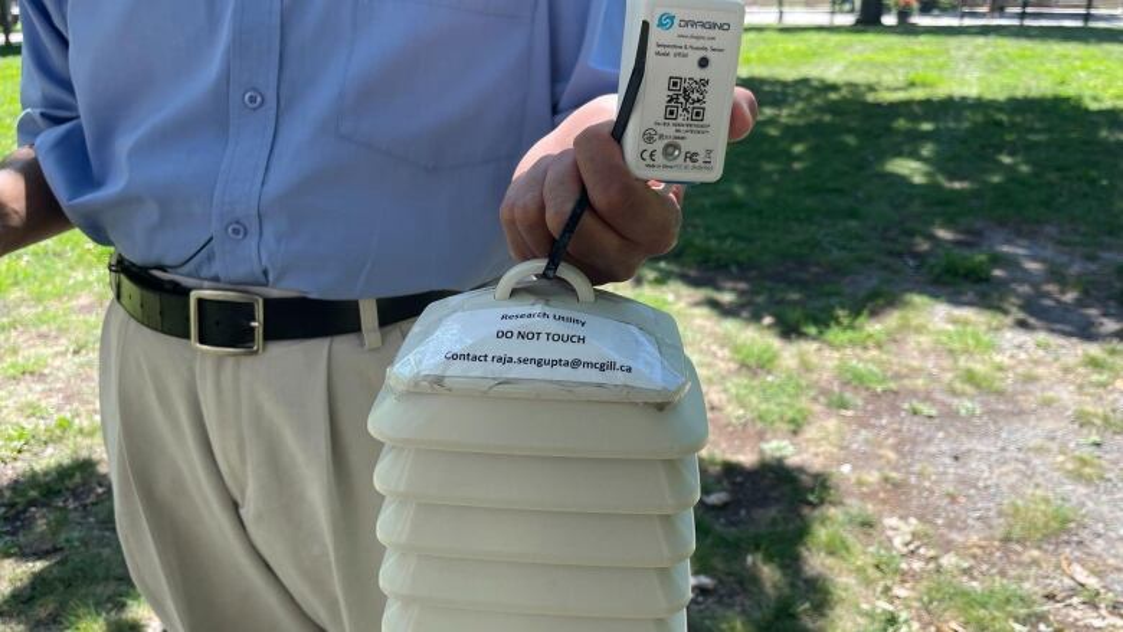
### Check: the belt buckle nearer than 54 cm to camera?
nope

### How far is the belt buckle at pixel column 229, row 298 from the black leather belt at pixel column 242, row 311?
around 1.2 cm

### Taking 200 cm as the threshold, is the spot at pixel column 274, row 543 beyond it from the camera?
nope

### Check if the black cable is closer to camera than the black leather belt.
yep

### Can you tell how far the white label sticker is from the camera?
around 61.5 cm

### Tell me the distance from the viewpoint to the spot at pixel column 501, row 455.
around 61.9 cm

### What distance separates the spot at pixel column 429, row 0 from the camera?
around 91.8 cm

